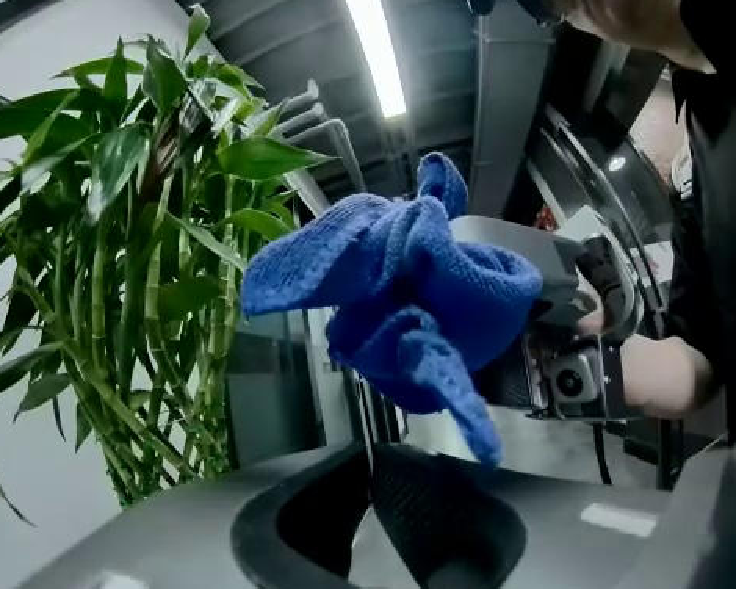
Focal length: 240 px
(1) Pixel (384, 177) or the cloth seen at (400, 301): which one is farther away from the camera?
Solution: pixel (384, 177)
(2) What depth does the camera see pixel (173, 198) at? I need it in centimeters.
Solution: 26.0
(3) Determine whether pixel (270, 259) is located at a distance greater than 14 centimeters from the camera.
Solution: no
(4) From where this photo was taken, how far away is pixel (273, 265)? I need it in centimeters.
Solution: 6.6
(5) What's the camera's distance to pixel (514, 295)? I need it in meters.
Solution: 0.061
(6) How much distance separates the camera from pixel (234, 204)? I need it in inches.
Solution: 14.3
